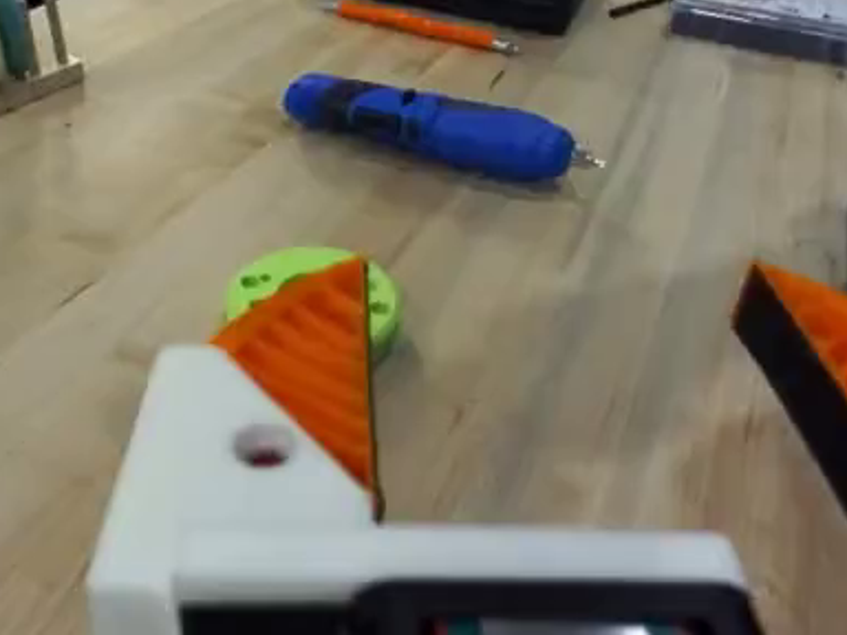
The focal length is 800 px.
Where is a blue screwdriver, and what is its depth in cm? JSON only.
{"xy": [497, 140], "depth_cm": 52.8}
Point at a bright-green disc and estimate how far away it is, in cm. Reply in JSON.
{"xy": [252, 278], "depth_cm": 42.0}
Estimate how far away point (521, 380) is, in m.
0.401
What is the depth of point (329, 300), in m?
0.172
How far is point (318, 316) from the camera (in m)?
0.169
